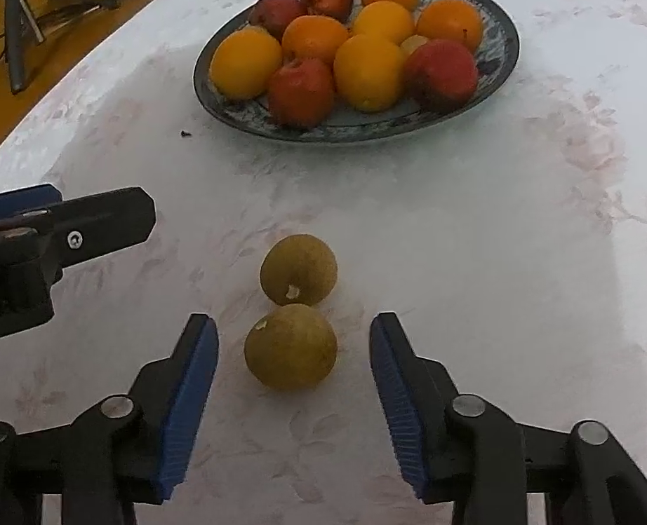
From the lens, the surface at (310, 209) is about 17.1 cm away.
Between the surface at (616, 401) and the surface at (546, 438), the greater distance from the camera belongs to the surface at (616, 401).
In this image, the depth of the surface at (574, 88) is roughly 18.0 cm.
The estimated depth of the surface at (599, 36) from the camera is 19.9 cm.
